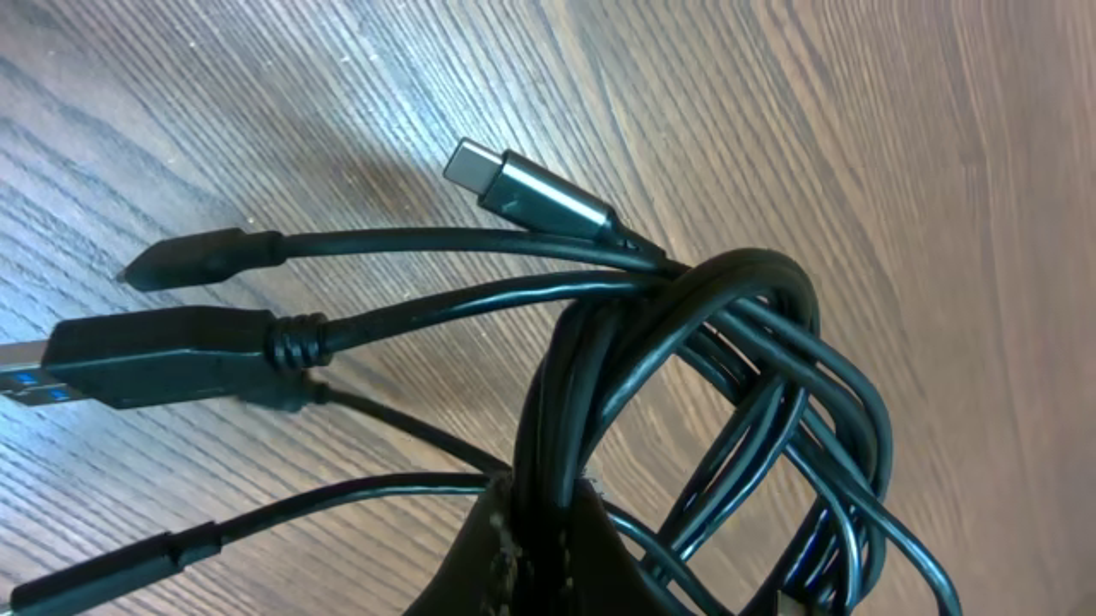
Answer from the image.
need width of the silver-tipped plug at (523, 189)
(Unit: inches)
~0.4 inches.
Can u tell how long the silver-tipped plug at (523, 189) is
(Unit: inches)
~1.4 inches.
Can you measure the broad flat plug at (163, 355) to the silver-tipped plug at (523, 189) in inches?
~2.9 inches.
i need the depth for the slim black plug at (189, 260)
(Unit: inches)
~4.2 inches.
